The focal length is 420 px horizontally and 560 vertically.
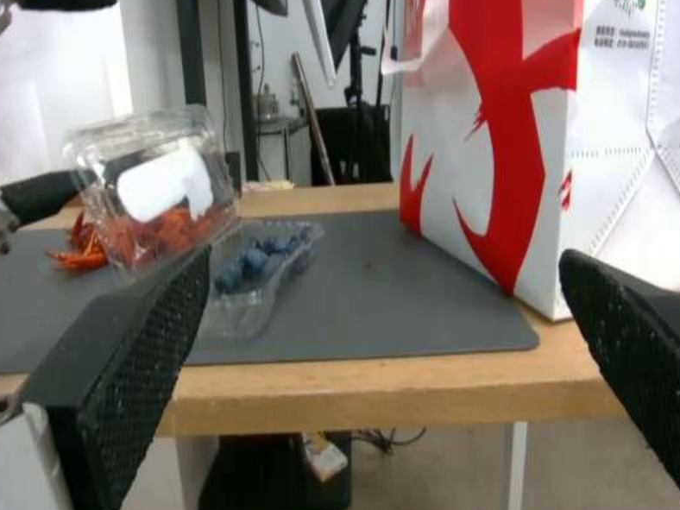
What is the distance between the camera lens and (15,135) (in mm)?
904

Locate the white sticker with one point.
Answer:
(165, 183)

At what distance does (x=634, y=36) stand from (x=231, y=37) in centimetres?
133.7

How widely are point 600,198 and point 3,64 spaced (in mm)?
1093

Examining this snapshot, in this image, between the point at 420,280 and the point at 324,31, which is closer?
the point at 420,280

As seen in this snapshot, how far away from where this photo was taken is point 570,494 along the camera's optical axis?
125.7 cm

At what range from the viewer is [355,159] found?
108.65 inches

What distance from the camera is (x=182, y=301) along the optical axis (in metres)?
0.103

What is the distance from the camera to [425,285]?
1.308 ft

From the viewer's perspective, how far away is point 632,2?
11.22 inches

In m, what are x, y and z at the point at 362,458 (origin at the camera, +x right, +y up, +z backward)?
(0.079, -0.518, -1.429)

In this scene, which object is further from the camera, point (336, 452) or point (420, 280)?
point (336, 452)

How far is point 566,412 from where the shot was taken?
0.261 metres

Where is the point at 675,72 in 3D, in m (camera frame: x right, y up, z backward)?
(0.256, 0.105, -0.307)

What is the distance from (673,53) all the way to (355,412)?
0.309m

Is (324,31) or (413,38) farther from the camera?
(324,31)

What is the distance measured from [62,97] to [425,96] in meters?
0.795

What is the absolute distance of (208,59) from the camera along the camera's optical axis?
1.173 m
